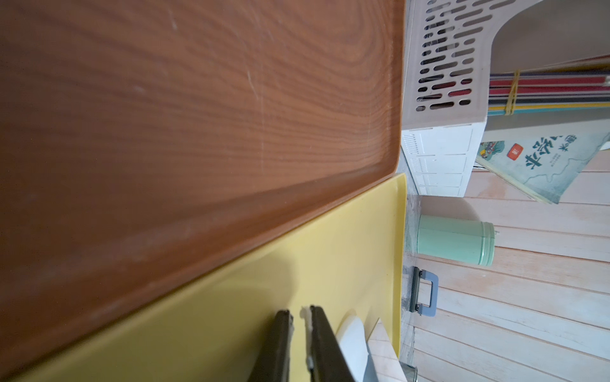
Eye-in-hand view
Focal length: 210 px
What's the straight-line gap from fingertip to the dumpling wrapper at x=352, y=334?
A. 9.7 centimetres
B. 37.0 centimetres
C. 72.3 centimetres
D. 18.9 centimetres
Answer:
A
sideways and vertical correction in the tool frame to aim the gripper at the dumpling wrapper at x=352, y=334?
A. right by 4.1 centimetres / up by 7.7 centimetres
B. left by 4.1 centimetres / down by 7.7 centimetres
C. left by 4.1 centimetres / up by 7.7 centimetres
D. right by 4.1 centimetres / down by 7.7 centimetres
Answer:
D
